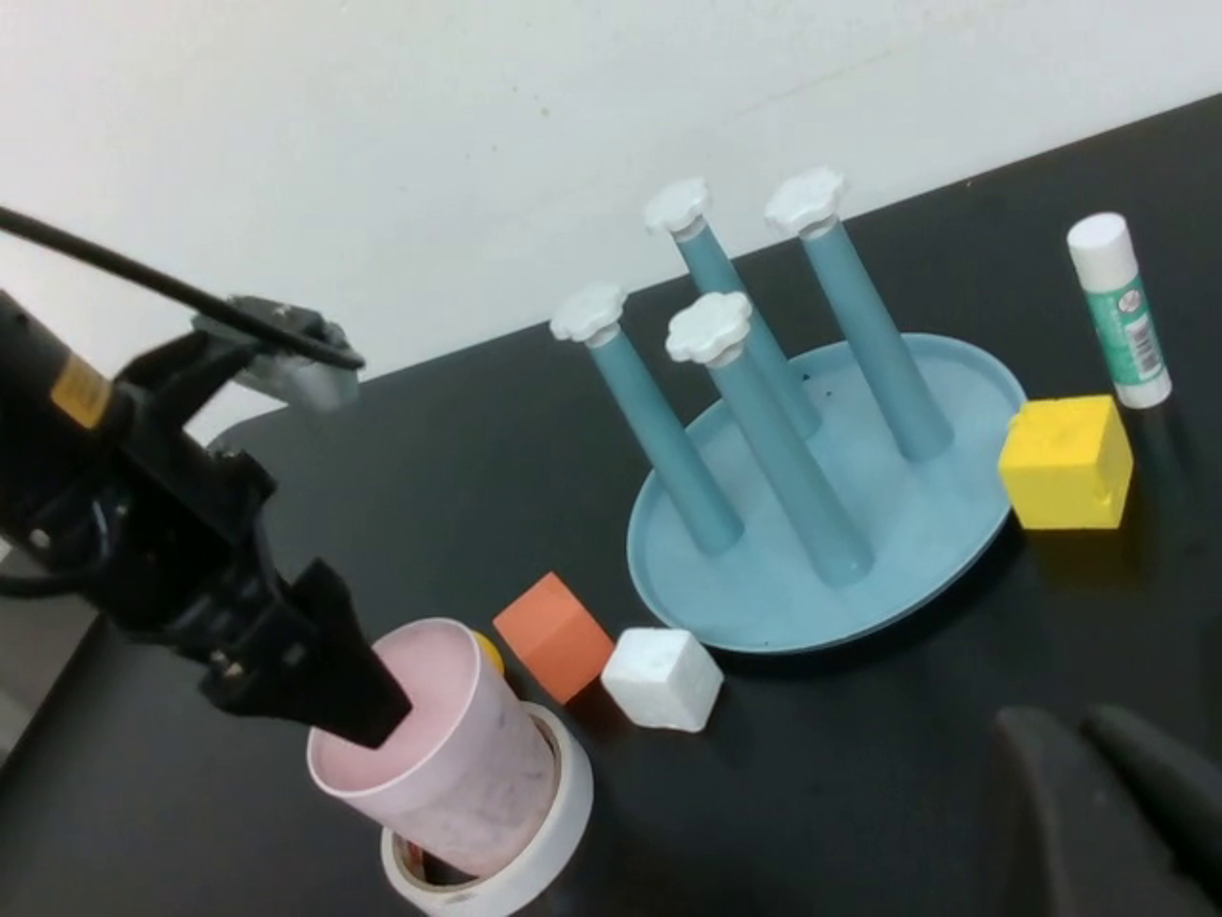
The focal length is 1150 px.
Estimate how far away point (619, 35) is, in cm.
54.8
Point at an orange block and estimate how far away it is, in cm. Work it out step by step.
Pixel: (556, 637)
Edge pixels: (521, 596), (593, 683)
Span in the image = sqrt((593 - 521)^2 + (683 - 596)^2) = 113 px
Actual span ≈ 4.3 cm
Depth = focal length * actual span / span in the image = 1150 * 4.3 / 113 = 43.8 cm
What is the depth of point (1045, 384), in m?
0.445
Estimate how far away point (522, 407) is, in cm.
62.2
